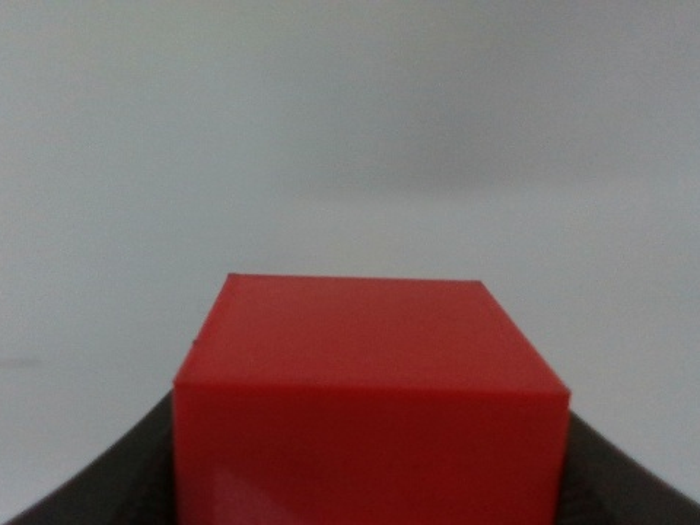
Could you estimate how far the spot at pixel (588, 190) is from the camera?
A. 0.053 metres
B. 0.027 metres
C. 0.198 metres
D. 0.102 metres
C.
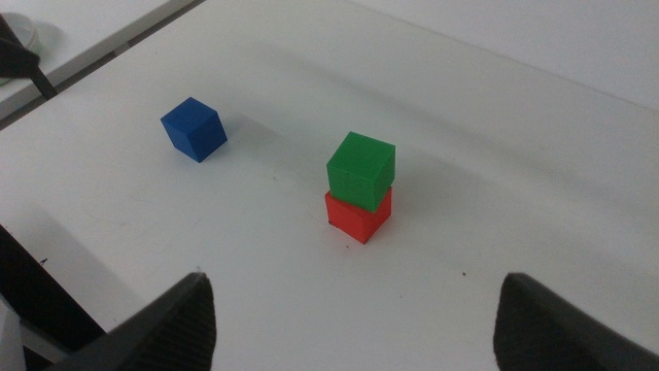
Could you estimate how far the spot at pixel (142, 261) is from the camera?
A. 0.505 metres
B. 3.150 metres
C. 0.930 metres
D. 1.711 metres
A.
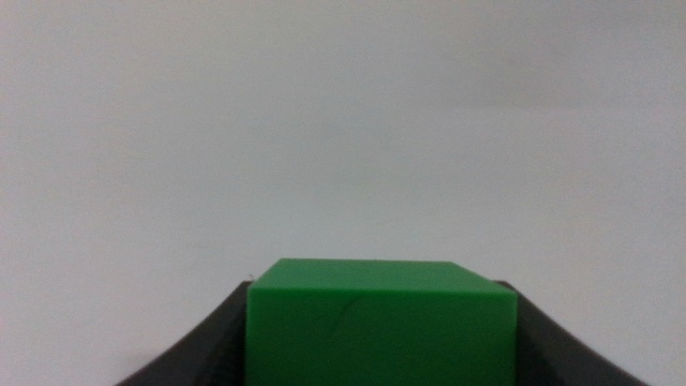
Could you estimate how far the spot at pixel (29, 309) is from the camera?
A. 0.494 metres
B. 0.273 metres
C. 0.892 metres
B.
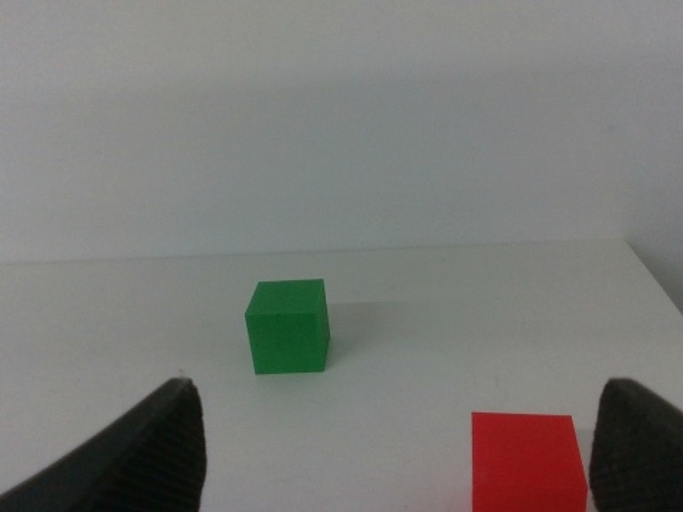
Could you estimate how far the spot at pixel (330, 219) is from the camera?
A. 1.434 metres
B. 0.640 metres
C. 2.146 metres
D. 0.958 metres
B.
